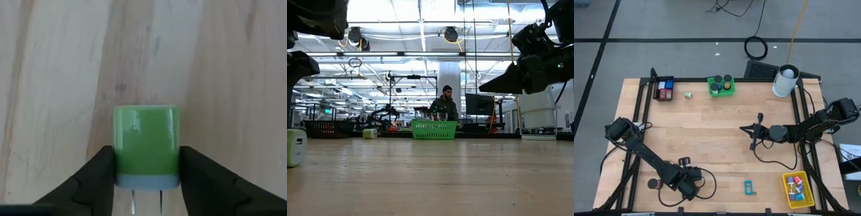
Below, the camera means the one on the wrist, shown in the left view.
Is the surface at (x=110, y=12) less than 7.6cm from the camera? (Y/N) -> N
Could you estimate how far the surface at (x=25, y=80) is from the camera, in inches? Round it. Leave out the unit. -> 5
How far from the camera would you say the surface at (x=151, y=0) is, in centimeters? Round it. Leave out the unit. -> 12
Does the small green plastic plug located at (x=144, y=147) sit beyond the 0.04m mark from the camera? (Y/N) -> Y
